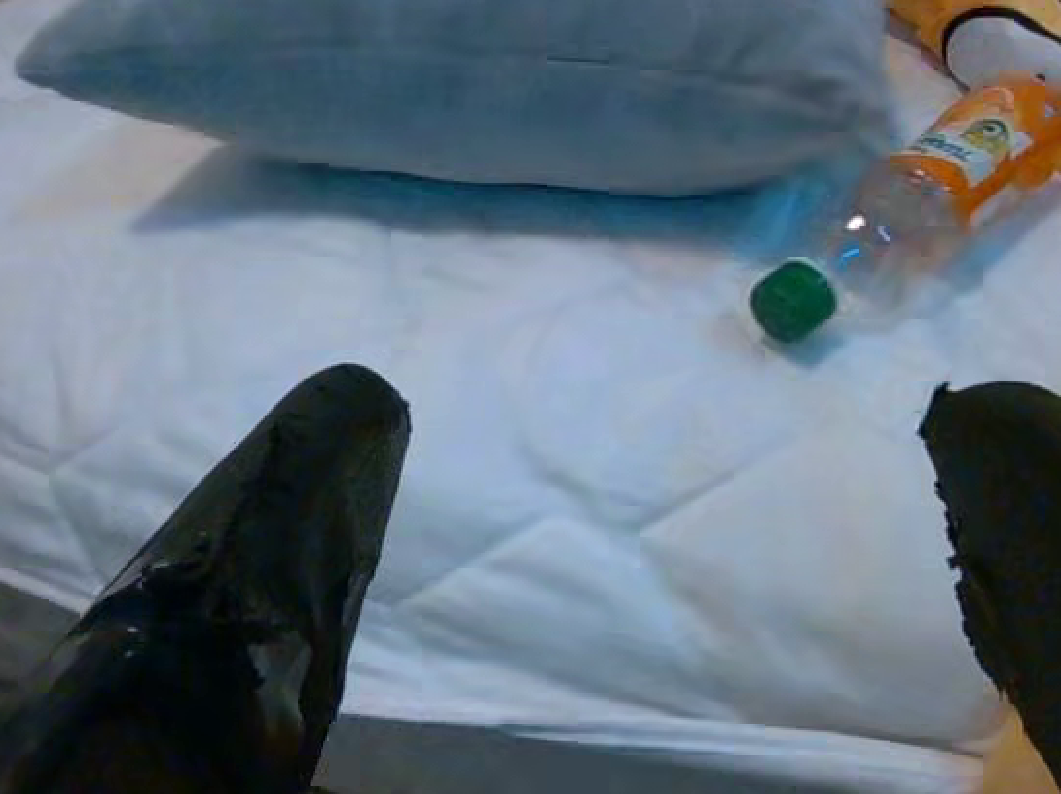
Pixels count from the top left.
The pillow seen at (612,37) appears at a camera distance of 0.31 metres.
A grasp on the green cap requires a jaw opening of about 0.03 metres.
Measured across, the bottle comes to 0.05 metres.
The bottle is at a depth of 0.34 metres.
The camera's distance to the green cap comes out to 0.31 metres.
